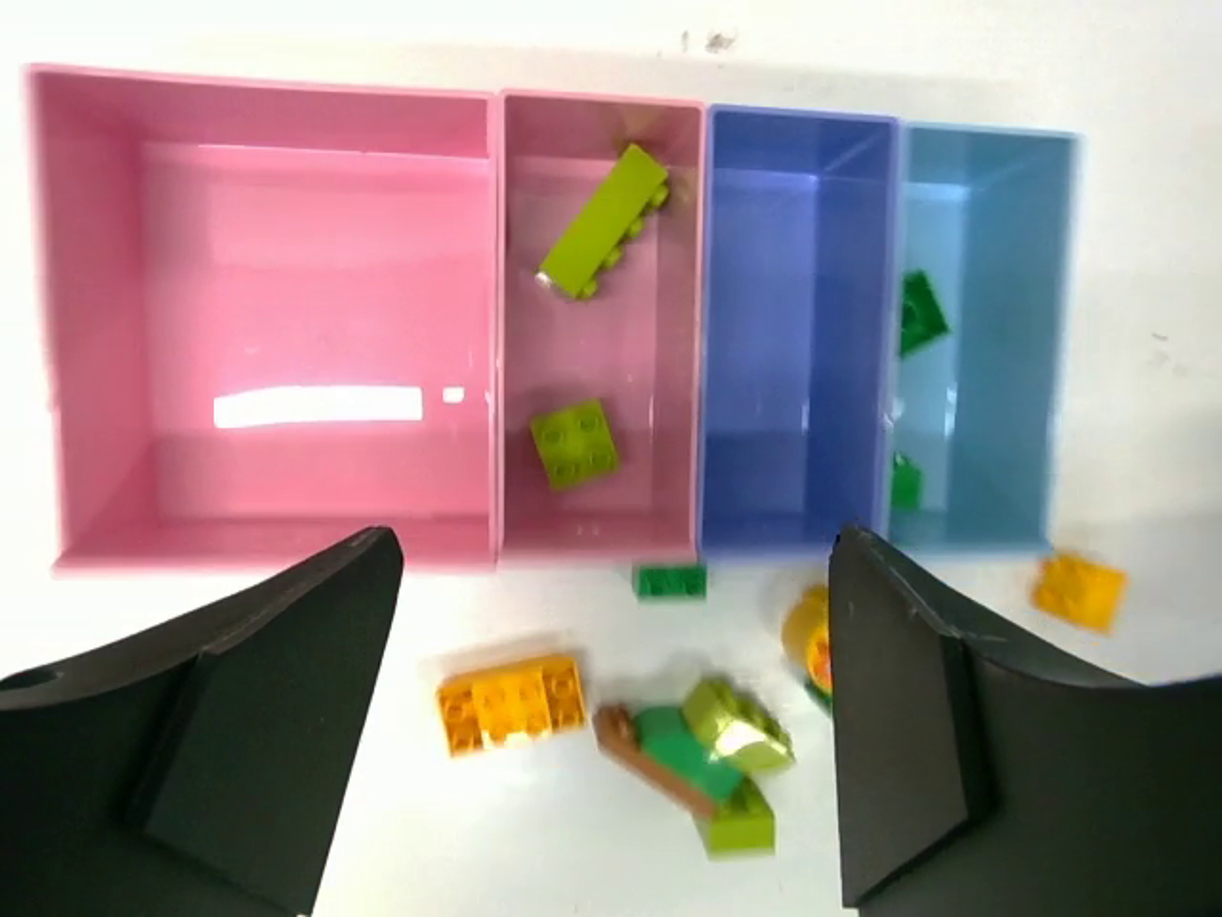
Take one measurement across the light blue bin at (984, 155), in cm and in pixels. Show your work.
Actual size ≈ 16.7 cm
Edge pixels: (971, 547), (992, 129)
Apparent size = sqrt((992 - 971)^2 + (547 - 129)^2) = 419 px
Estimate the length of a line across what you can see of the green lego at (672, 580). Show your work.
Actual size ≈ 3.4 cm
Edge pixels: (632, 580), (707, 580)
Apparent size = 707 - 632 = 75 px
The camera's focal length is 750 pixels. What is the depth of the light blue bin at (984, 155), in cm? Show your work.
Depth = focal length * actual size / apparent size = 750 * 16.7 / 419 = 29.9 cm
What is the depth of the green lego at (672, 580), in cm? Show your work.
Depth = focal length * actual size / apparent size = 750 * 3.4 / 75 = 34.0 cm
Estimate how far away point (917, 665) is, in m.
0.090
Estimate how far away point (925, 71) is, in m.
0.349
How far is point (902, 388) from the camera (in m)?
0.361
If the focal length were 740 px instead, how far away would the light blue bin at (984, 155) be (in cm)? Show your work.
Depth = focal length * actual size / apparent size = 740 * 16.7 / 419 = 29.5 cm
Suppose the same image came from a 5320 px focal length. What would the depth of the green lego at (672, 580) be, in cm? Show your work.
Depth = focal length * actual size / apparent size = 5320 * 3.4 / 75 = 241.2 cm
